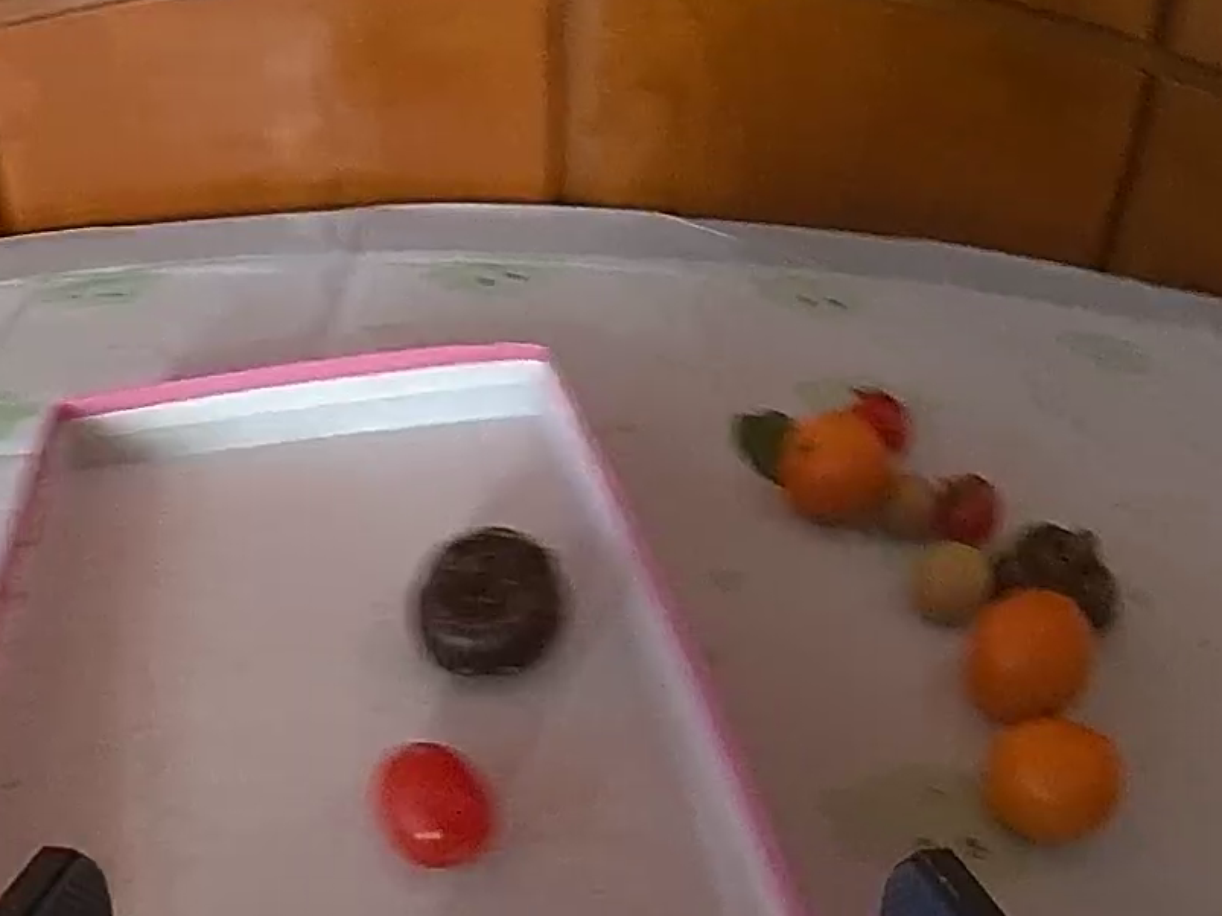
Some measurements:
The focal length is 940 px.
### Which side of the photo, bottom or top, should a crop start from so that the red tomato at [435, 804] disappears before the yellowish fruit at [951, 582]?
bottom

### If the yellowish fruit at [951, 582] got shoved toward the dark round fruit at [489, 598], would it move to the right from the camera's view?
no

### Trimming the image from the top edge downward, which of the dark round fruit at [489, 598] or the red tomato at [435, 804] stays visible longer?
the red tomato

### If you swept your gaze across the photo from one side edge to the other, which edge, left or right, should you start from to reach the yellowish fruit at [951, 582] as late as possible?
left

